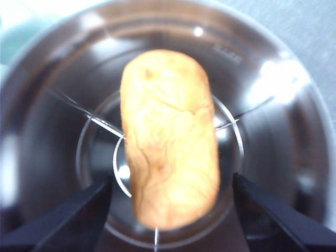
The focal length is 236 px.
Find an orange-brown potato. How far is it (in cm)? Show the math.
Position in the image: (169, 138)
Edges: (160, 49), (180, 226)
Size in the image = sqrt((180 - 160)**2 + (226 - 49)**2) = 178 px
Actual size ~ 8.5 cm
Depth = focal length * actual size / size in the image = 236 * 8.5 / 178 = 11.3 cm
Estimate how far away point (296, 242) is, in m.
0.069
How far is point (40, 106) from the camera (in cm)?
16.3
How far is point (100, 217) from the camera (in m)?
0.105
